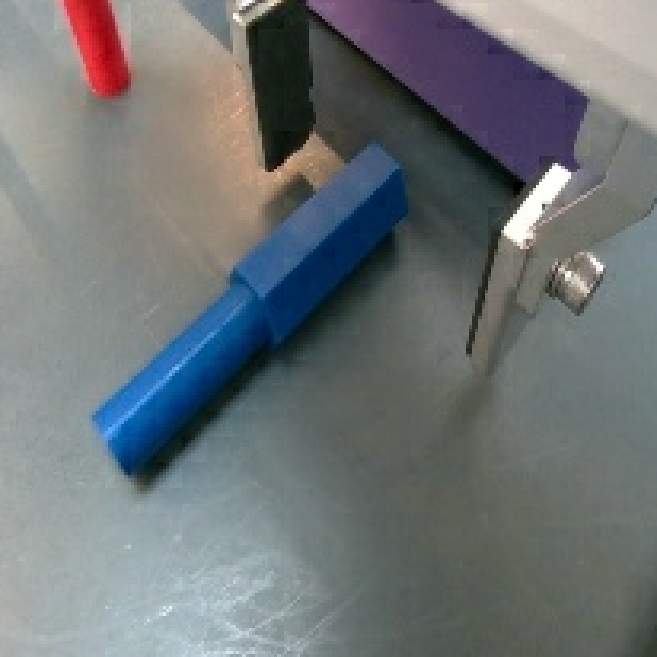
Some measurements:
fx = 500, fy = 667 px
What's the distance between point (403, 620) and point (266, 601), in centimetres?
I get 3.3 cm.
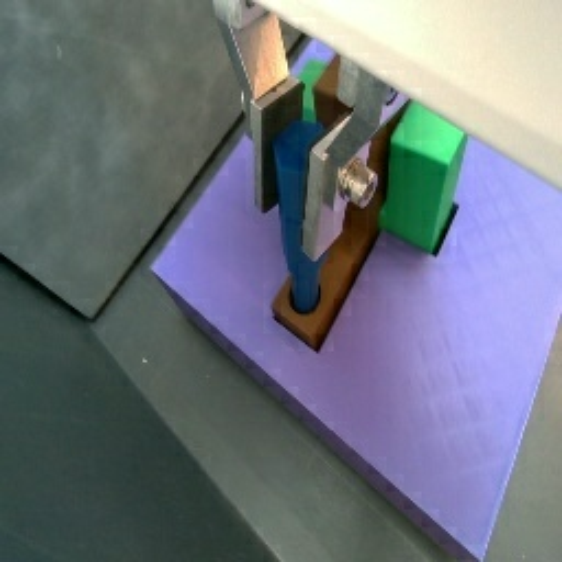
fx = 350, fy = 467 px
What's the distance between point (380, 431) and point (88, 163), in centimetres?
I get 29.5 cm.
